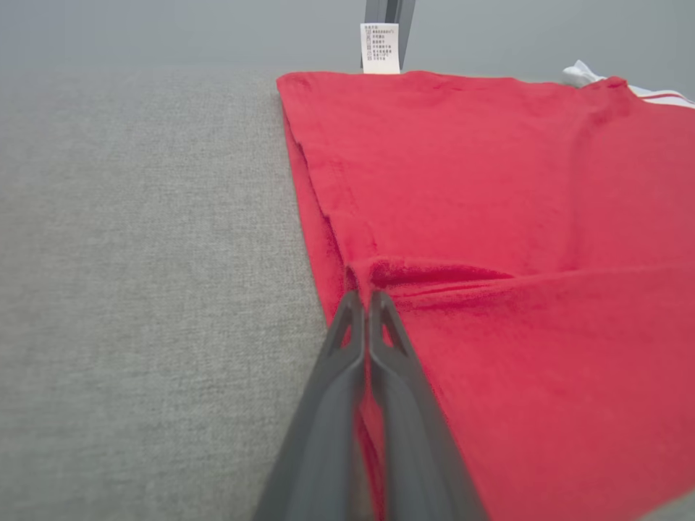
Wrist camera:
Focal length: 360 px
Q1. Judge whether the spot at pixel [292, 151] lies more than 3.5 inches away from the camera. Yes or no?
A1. Yes.

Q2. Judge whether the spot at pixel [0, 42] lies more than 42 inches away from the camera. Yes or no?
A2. No.

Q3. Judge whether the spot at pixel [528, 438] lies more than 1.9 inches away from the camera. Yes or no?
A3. Yes.

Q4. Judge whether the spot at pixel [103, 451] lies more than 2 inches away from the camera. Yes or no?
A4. Yes.

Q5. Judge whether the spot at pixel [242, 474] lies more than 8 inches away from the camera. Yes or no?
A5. No.

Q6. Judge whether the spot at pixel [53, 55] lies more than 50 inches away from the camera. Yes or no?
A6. No.

